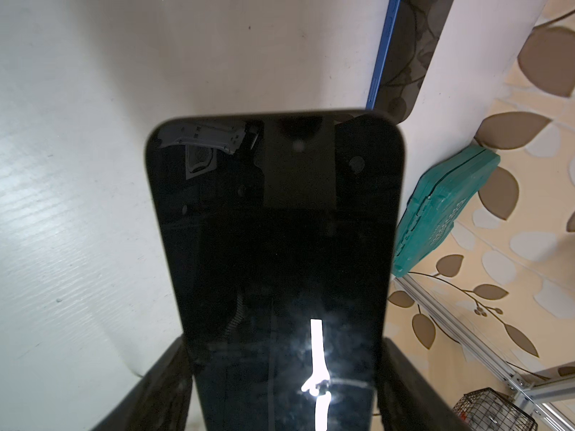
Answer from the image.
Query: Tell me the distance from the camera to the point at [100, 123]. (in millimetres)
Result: 110mm
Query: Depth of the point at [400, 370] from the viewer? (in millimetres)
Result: 76mm
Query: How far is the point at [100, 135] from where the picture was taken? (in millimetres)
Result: 113mm
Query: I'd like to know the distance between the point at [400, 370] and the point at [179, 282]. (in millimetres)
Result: 76mm
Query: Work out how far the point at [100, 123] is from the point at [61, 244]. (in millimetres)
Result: 70mm
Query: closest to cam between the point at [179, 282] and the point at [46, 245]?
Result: The point at [179, 282]
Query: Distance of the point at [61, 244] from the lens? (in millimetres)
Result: 131mm
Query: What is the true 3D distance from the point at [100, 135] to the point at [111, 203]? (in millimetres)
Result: 37mm
